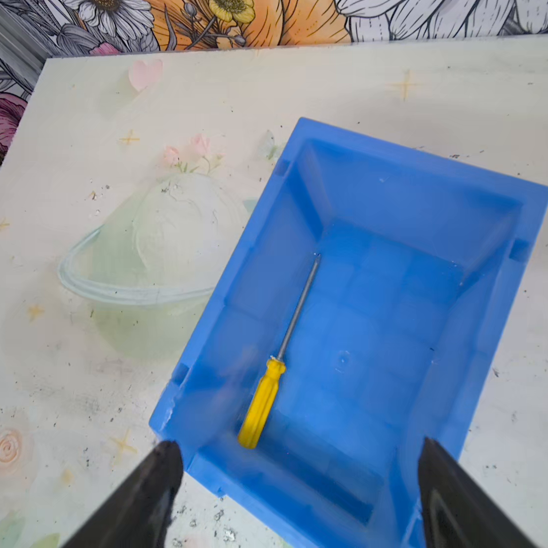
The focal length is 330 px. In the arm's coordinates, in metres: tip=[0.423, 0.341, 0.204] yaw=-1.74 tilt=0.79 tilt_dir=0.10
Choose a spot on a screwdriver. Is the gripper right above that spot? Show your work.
Screwdriver: pixel (261, 405)
Where the gripper would land: (352, 401)
Gap right in the image ~ -0.074 m
Gap up in the image ~ -0.002 m
Image right, in the arm's axes = (cos(yaw), sin(yaw)) = (cos(-1.74), sin(-1.74)) = (-0.168, -0.986)
Image up, in the arm's axes = (-sin(yaw), cos(yaw)) = (0.986, -0.168)
Move = gap right * image right + gap up * image up = -0.074 * (-0.168, -0.986) + (-0.002) * (0.986, -0.168) = (0.010, 0.073) m
Target = tip + move = (0.423, 0.341) + (0.010, 0.073) = (0.433, 0.414) m
Distance to move = sqrt(0.010**2 + 0.073**2) = 0.074 m
Lined up (within 0.02 m)? 0.074 >= 0.02, so no
